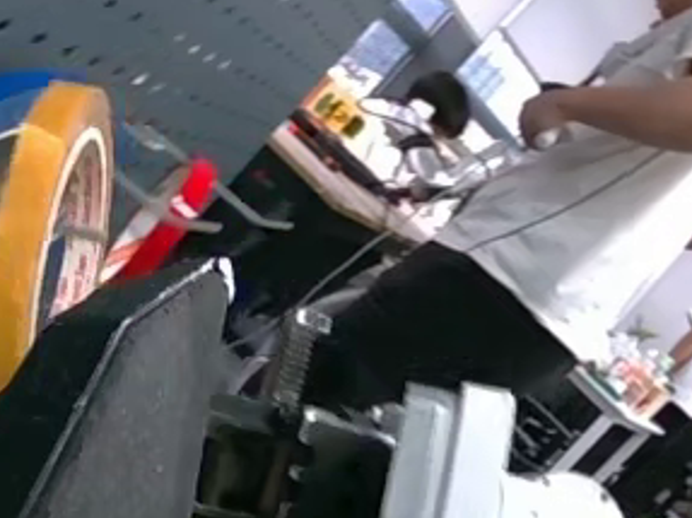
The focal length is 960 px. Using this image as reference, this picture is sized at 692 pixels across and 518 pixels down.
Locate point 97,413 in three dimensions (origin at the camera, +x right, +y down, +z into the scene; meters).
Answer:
(-0.018, 0.011, 0.074)

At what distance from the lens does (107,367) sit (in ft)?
0.25

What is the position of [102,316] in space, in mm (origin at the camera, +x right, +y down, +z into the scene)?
(-20, 5, 84)

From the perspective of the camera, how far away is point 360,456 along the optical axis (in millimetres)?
282

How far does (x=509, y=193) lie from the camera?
1253 millimetres

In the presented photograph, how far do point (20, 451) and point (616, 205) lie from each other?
1179mm

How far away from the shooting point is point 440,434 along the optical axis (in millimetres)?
279

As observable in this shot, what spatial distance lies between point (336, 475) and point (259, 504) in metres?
0.02

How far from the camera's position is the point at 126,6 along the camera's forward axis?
0.39 metres

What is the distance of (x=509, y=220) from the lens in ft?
4.03

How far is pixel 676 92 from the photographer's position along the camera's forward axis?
43.59 inches

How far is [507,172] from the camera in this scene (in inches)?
51.12

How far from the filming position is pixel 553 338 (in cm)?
119.1

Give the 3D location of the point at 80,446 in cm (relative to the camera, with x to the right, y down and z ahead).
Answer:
(-1.9, 1.3, 7.1)
